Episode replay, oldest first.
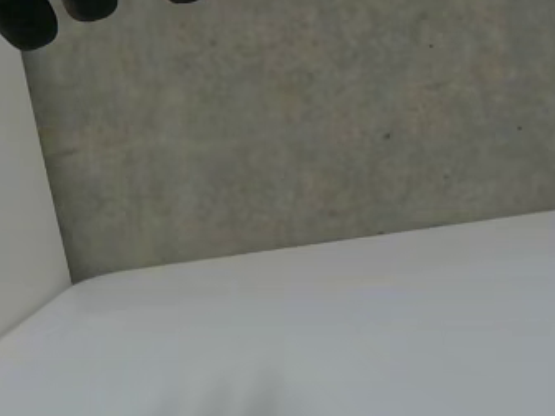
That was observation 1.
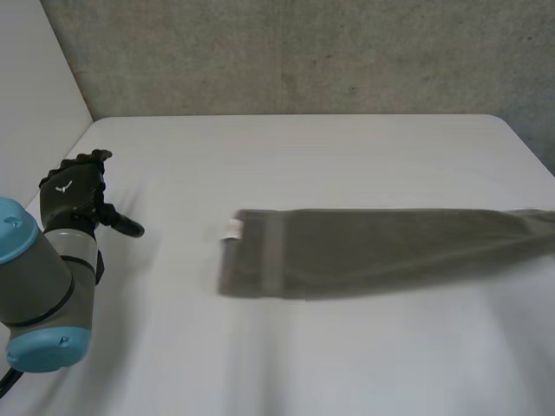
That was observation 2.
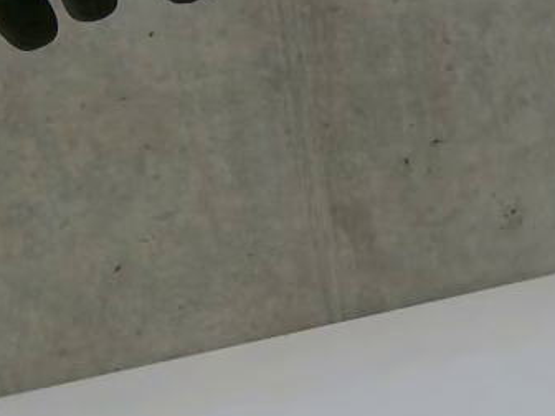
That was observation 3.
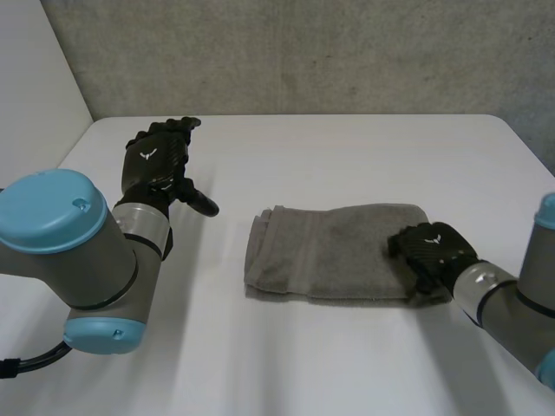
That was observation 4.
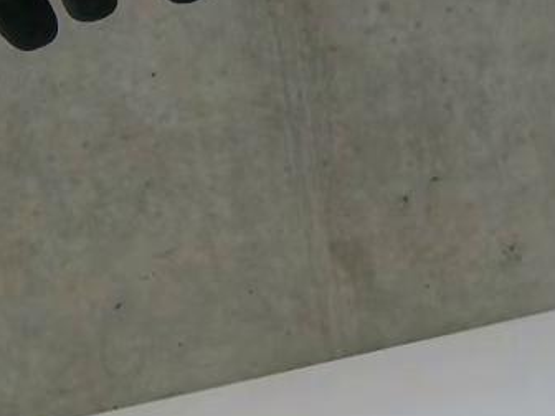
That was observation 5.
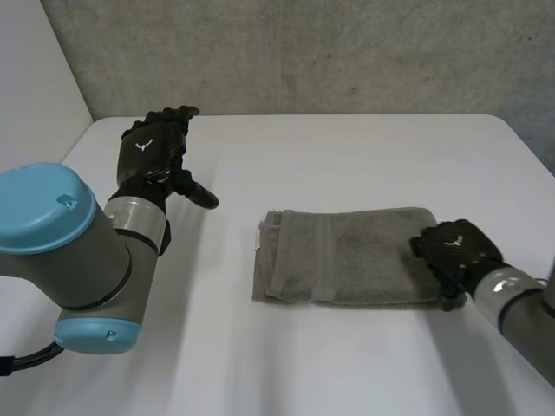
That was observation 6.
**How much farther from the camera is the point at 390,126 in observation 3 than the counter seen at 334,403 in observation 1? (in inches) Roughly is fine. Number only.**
14

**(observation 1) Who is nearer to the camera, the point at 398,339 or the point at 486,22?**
point at 398,339

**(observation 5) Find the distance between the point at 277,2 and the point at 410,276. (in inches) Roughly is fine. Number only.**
12

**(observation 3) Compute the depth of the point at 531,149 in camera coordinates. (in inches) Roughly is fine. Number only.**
28

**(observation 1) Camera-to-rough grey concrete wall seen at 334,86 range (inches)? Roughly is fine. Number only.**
26

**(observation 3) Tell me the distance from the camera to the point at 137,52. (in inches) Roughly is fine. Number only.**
24

